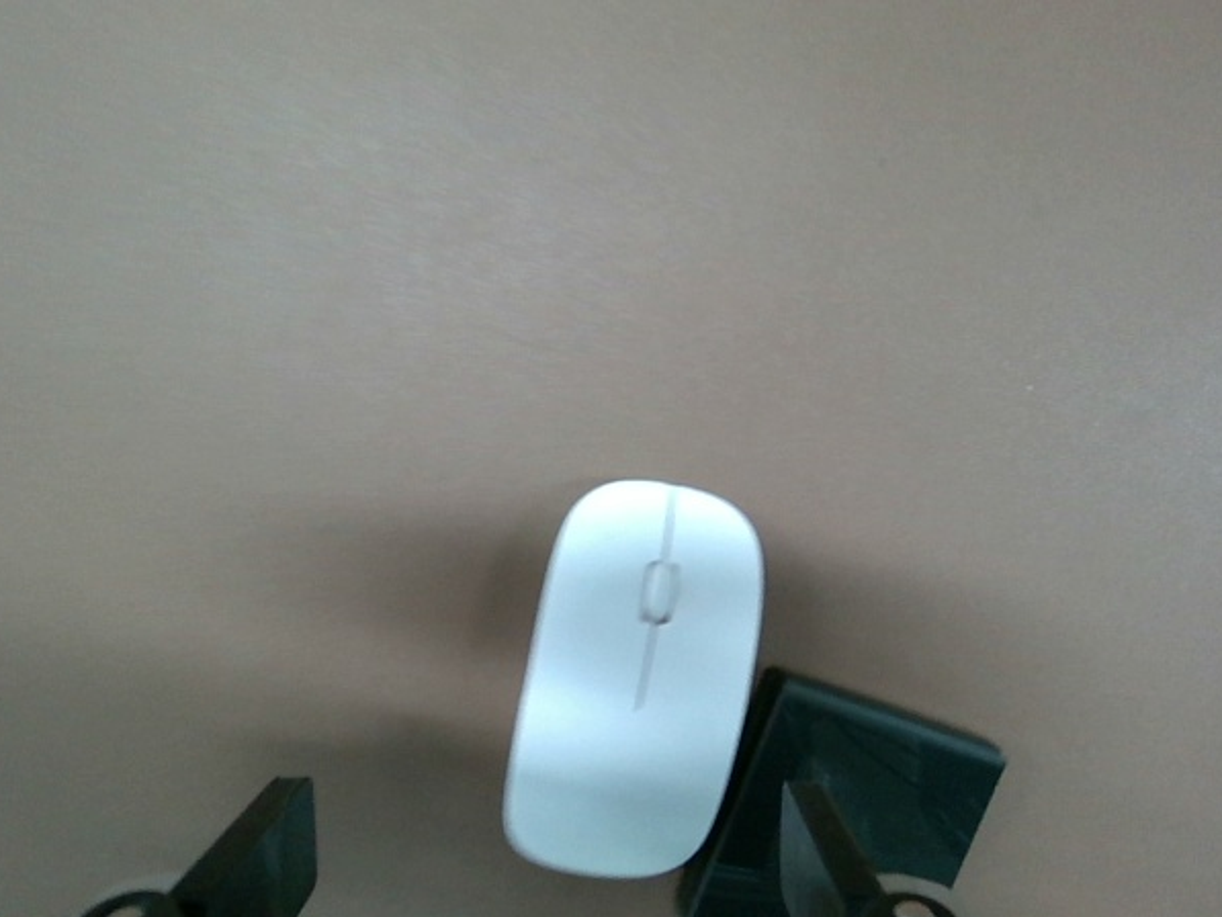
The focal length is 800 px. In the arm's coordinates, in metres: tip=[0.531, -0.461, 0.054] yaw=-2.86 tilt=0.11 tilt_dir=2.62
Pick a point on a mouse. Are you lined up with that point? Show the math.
Mouse: at (637, 684)
Going straight down, the gripper lands at: (547, 707)
Gap right in the image ≈ 0.024 m
Gap up in the image ≈ 0.007 m
Image right, in the arm's axes = (cos(yaw), sin(yaw)) = (cos(-2.86), sin(-2.86)) = (-0.961, -0.278)
Image up, in the arm's axes = (-sin(yaw), cos(yaw)) = (0.278, -0.961)
Move = gap right · image right + gap up · image up = 0.024 · (-0.961, -0.278) + 0.007 · (0.278, -0.961) = (-0.021, -0.013) m
Goal = tip + move = (0.531, -0.461) + (-0.021, -0.013) = (0.510, -0.474) m
Distance to move = √((-0.021)² + (-0.013)²) = 0.025 m
Lined up (within 0.02 m)? 0.025 ≥ 0.02, so no
